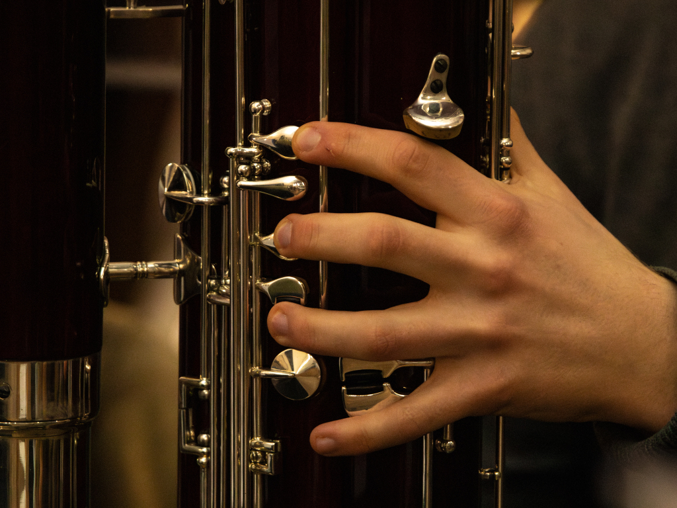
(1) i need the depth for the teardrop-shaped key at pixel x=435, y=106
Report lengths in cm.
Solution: About 42.6 cm
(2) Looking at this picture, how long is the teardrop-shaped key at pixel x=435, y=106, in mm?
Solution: About 38 mm
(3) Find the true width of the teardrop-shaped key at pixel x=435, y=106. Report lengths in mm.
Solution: About 26 mm
